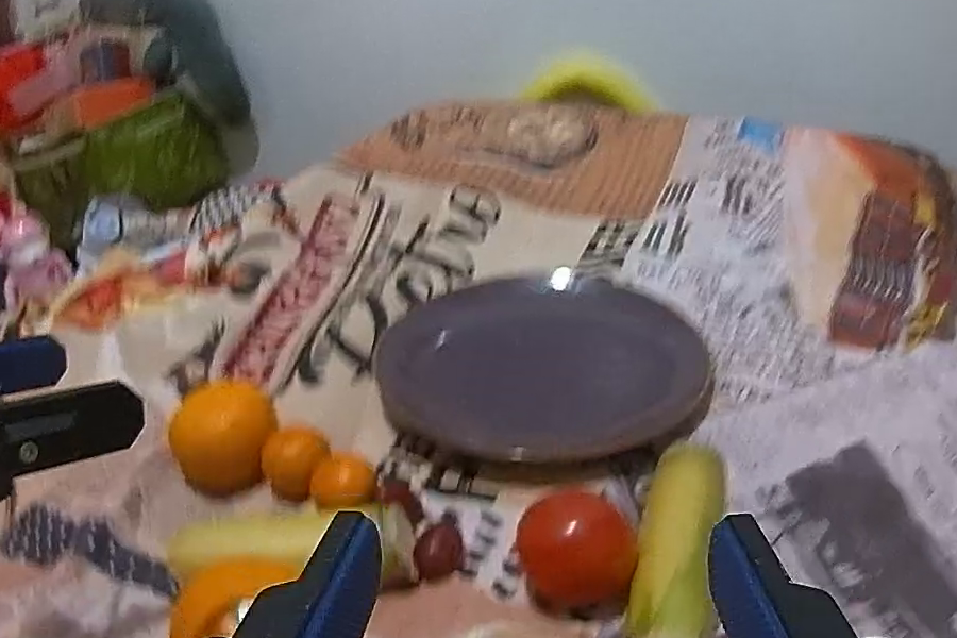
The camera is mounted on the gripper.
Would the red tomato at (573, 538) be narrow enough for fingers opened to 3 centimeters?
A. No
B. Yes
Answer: A. No
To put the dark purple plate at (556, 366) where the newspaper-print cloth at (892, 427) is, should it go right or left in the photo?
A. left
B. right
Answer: B. right
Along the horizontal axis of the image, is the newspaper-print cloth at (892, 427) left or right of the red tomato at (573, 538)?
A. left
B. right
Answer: B. right
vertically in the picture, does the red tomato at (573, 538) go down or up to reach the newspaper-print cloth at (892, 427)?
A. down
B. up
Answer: B. up
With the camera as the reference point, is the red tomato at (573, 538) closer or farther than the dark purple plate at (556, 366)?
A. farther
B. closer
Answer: B. closer
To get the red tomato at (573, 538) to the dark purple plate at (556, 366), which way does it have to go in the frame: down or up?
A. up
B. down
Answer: A. up
